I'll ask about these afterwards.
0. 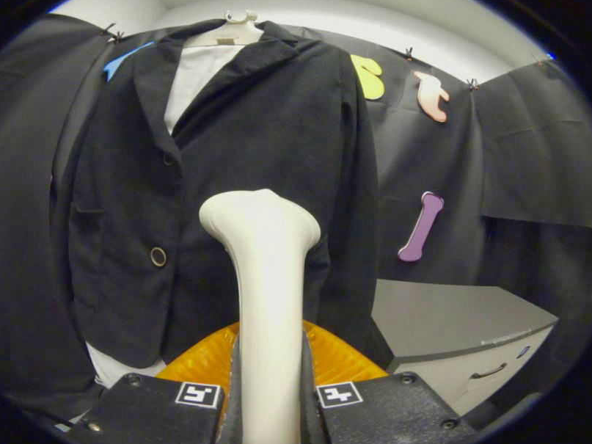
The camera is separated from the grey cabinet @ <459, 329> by 29.1 cm.
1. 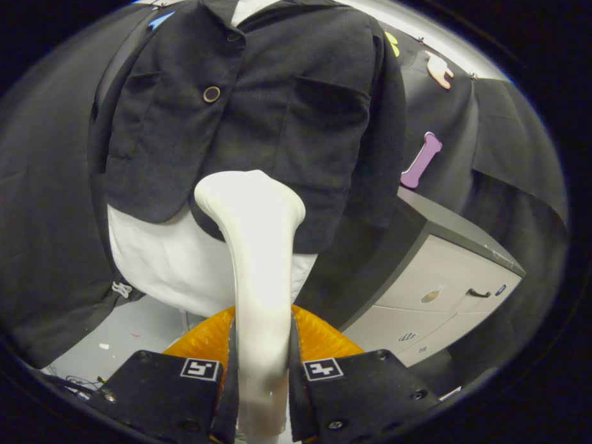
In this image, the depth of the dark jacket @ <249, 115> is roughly 20.6 cm.
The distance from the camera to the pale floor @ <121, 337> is 71.1 cm.
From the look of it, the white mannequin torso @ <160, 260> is 25.4 cm from the camera.
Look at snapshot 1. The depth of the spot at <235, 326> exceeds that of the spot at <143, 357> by 5.3 cm.
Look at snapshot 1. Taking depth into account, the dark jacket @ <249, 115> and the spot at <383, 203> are 21.1 cm apart.
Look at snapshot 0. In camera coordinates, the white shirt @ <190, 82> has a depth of 25.1 cm.
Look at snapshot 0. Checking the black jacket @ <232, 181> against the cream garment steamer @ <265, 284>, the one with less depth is the cream garment steamer.
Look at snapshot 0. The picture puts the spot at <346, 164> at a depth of 28.8 cm.
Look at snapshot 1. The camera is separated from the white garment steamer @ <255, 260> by 12.3 cm.
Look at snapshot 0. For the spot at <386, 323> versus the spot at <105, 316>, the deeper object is the spot at <386, 323>.
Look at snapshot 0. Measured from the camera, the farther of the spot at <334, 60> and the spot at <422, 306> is the spot at <422, 306>.
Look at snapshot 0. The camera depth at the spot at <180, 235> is 23.9 cm.
